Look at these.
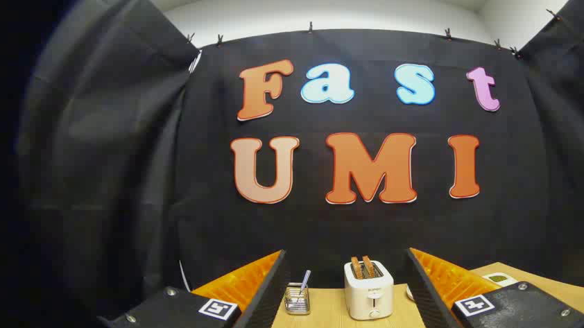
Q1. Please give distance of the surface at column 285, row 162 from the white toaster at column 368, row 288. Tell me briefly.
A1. About 58.0 cm, straight-line.

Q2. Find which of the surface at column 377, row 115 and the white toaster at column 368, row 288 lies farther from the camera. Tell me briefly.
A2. That's the surface at column 377, row 115.

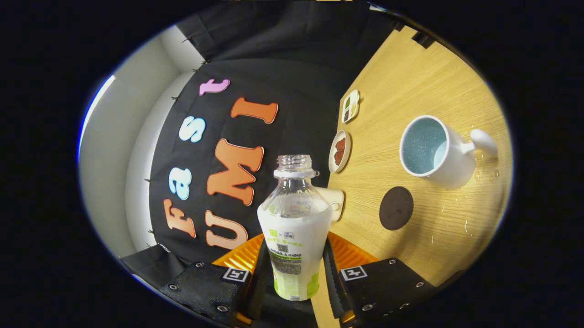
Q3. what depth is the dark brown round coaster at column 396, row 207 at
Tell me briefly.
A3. Estimated at 22.0 cm.

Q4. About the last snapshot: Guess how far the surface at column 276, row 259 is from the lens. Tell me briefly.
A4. Roughly 10.6 cm.

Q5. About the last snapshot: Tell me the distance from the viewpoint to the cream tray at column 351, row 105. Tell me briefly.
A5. 56.7 cm.

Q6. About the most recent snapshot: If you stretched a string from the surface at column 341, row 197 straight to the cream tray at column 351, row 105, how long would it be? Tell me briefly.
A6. approx 45.0 cm

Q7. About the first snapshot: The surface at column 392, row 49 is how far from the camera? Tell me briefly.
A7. Roughly 87.9 cm from the viewpoint.

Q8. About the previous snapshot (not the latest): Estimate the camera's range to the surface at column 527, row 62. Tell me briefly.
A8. It's about 64.8 cm away.

